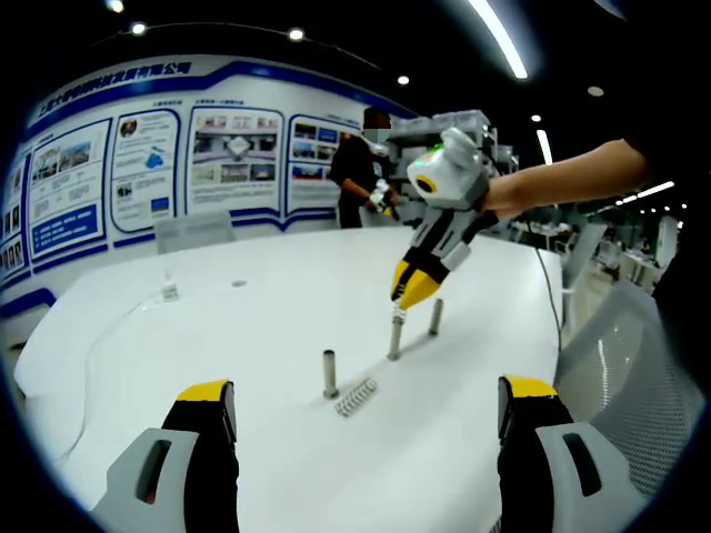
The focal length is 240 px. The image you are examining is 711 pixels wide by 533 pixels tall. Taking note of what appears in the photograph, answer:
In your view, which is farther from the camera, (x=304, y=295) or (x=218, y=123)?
(x=218, y=123)

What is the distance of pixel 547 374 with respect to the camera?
22.8cm

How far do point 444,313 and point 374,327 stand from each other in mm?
142

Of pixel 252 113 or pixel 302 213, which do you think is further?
pixel 302 213

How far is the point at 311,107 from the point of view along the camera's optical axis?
2.068 m

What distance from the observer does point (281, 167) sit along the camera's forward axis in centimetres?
209.4

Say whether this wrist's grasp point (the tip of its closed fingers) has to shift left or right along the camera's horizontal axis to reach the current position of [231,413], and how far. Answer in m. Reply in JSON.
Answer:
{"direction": "left", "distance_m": 0.062}

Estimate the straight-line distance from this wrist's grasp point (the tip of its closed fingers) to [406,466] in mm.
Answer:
110

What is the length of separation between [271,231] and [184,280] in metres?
1.851

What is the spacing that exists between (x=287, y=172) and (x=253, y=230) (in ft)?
2.203

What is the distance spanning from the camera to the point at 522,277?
25.50 inches

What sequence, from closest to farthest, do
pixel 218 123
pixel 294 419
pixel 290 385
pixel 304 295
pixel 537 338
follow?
pixel 294 419
pixel 290 385
pixel 537 338
pixel 304 295
pixel 218 123

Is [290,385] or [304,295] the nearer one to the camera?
[290,385]

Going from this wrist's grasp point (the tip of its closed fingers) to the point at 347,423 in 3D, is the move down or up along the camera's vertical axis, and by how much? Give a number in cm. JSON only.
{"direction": "down", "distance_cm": 8.5}

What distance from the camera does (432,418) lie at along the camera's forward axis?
0.638 ft

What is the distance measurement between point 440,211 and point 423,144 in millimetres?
3079

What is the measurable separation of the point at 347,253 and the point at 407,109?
3.358m

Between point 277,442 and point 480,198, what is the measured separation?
314 millimetres

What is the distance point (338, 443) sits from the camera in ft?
0.546

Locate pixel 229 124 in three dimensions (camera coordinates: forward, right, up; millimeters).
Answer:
(1589, -1214, 1345)

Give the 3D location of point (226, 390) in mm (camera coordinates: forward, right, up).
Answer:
(84, -62, -54)

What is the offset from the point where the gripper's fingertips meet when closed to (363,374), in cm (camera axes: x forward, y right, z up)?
(14.4, -0.2, -6.3)

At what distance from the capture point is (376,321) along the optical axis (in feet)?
1.250

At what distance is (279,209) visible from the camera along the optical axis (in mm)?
2224

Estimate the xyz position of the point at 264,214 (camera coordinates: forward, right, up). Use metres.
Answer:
(2.139, -0.960, 0.564)

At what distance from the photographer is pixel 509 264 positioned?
79.9 centimetres

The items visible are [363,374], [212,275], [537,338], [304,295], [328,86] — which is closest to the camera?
[363,374]
